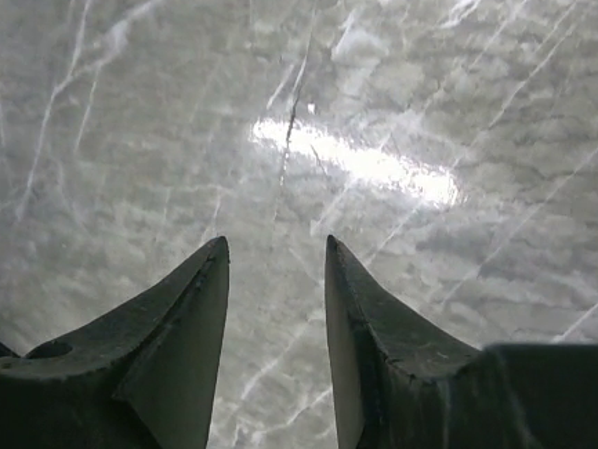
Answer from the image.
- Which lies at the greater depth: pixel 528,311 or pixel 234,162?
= pixel 234,162
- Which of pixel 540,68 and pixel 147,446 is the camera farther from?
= pixel 540,68
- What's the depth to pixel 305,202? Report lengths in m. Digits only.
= 0.258
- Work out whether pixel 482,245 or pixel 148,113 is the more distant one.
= pixel 148,113
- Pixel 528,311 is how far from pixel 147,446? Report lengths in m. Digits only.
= 0.185
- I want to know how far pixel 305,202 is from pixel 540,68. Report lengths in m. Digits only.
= 0.116
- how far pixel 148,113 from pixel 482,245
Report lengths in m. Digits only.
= 0.183
